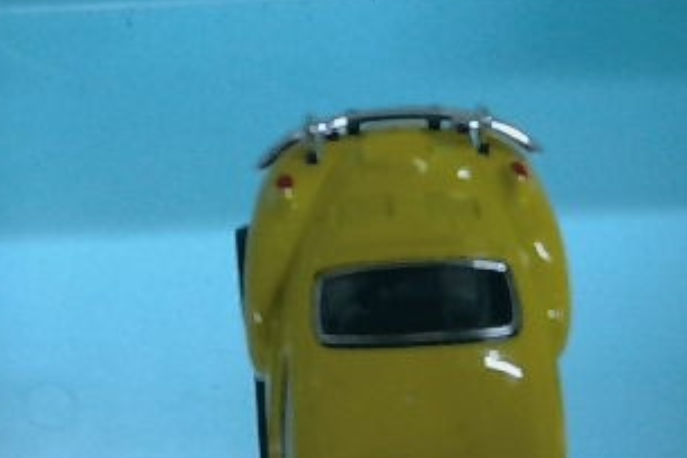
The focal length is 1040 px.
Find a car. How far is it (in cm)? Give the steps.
Location: (400, 391)
Edges: (264, 416), (564, 403)
Size in the image = sqrt((564 - 264)^2 + (416 - 403)^2) = 300 px
Actual size ≈ 4.0 cm
Depth = focal length * actual size / size in the image = 1040 * 4.0 / 300 = 13.9 cm
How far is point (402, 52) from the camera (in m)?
0.274
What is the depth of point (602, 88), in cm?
27.6
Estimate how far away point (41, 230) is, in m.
0.282
